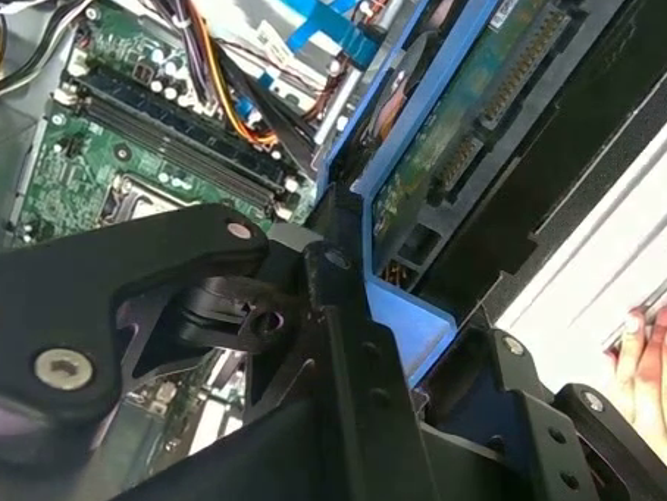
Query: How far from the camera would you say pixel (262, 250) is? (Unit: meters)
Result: 0.117 meters
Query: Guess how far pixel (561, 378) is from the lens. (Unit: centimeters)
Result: 48.2 centimeters
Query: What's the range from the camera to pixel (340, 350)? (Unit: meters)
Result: 0.088 meters
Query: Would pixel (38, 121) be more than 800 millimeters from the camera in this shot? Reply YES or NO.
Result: NO
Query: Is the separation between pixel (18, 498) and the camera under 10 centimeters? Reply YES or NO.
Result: YES
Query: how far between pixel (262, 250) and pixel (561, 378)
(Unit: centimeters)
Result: 43.4 centimeters
